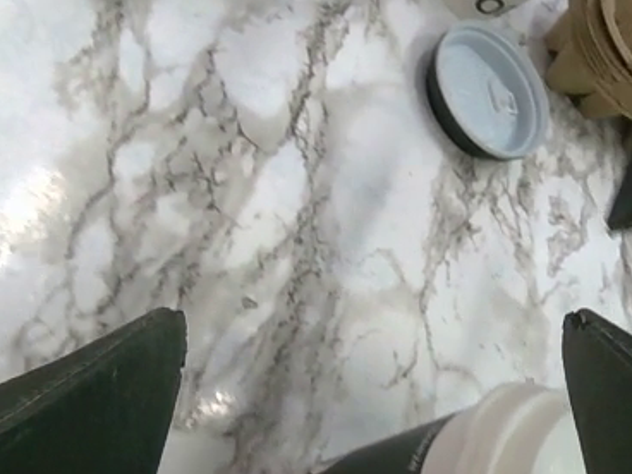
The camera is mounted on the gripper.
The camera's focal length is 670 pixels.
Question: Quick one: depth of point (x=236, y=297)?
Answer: 0.279 m

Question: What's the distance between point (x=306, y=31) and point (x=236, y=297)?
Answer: 0.158 m

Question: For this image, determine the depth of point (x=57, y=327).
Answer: 0.235 m

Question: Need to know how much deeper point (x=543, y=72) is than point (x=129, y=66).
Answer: 0.224 m

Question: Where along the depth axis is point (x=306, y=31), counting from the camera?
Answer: 0.359 m

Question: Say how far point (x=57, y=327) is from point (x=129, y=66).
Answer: 0.113 m

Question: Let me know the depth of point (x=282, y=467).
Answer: 0.265 m

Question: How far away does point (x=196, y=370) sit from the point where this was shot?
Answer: 0.259 m

